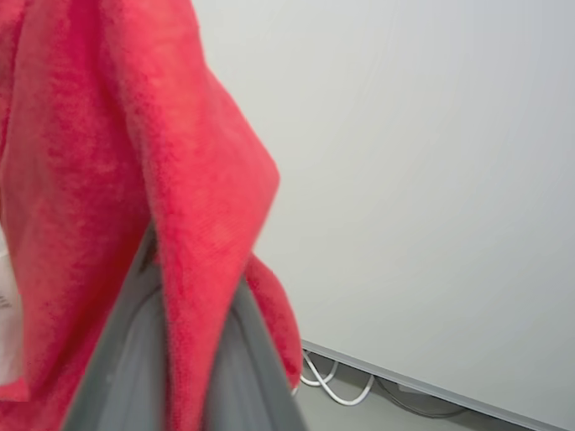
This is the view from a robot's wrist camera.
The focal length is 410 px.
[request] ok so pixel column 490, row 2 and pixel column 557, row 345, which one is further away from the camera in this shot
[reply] pixel column 557, row 345
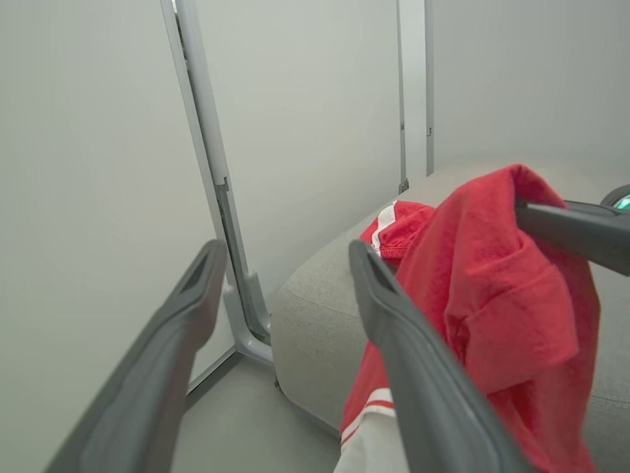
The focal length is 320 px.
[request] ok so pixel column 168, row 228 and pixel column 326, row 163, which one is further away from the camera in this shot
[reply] pixel column 326, row 163
